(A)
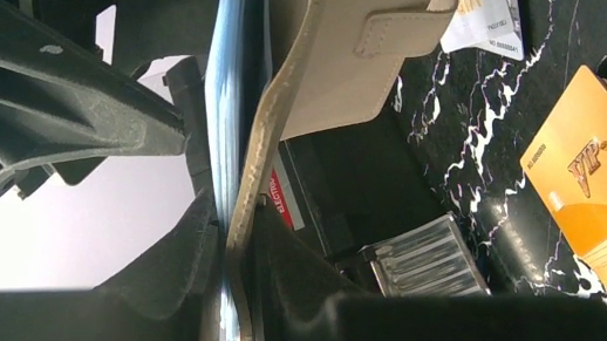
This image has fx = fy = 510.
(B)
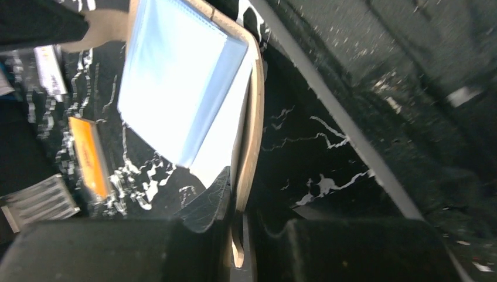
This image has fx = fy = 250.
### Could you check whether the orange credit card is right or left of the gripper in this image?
Left.

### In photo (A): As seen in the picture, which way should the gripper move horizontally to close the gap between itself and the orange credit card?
Right.

